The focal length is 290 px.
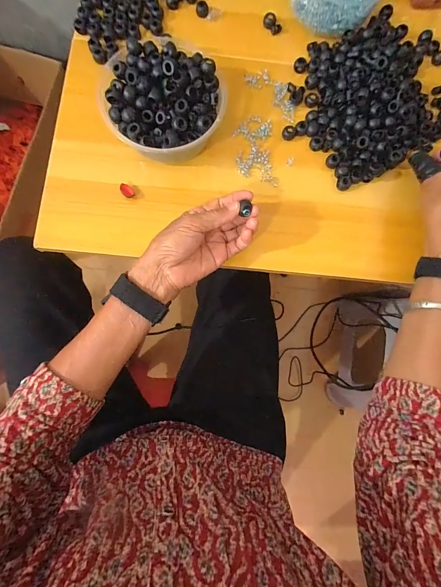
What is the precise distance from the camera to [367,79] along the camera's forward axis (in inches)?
14.69

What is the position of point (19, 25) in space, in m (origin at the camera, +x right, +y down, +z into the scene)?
(-0.503, -0.674, 0.724)

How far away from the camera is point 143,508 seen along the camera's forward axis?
0.868ft

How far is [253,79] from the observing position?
0.396 meters

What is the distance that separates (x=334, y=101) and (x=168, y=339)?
68.2 centimetres

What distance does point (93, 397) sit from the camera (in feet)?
0.973

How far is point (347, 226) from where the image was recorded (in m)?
0.368

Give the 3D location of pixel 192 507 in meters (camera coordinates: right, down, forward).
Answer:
(-0.027, 0.202, 0.272)

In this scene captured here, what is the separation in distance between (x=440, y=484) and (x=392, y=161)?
35.9cm

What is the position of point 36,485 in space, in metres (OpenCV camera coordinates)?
(-0.168, 0.176, 0.264)

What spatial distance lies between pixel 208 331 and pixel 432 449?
1.030 feet

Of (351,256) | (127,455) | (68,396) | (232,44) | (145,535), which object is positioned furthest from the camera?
(232,44)

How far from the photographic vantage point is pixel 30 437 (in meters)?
0.264

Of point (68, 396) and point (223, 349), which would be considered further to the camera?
point (223, 349)

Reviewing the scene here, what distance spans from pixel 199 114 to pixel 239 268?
18.3 cm

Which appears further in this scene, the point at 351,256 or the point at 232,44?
the point at 232,44

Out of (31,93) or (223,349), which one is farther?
(31,93)

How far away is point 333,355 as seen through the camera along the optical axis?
2.665 ft

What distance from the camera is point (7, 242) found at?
41.8 centimetres

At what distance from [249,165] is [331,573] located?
0.418 meters

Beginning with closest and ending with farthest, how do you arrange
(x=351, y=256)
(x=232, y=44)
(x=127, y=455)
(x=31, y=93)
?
(x=127, y=455), (x=351, y=256), (x=232, y=44), (x=31, y=93)

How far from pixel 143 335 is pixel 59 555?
182 millimetres

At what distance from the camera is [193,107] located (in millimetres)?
337
